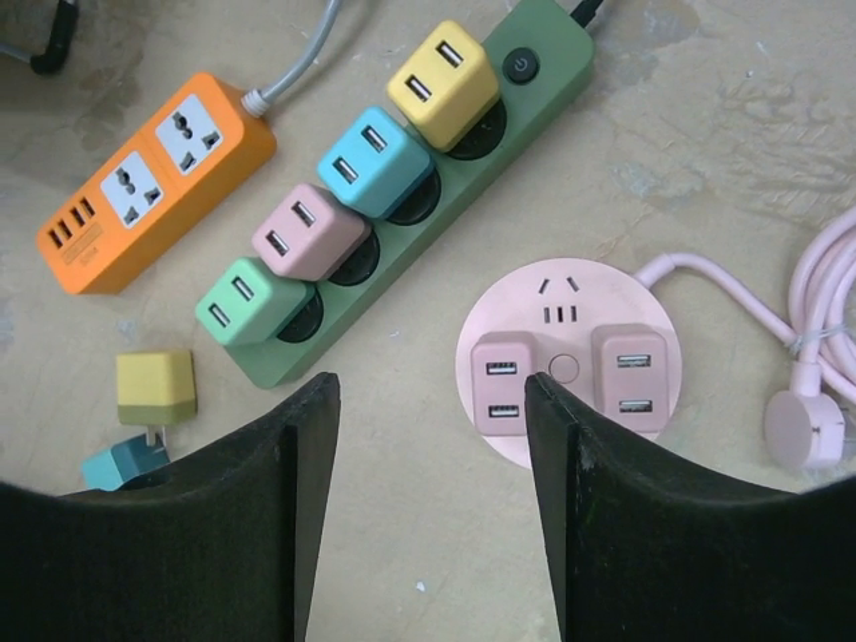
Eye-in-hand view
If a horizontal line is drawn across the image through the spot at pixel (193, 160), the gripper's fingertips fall below it.
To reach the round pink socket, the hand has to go right.
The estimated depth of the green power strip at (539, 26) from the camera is 24.5 centimetres.
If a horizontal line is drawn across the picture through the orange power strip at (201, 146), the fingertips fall below it.
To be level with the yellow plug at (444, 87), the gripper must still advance 12.6 centimetres.
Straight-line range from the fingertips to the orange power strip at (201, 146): 22.4 centimetres.
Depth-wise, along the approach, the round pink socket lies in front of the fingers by 8.8 centimetres.
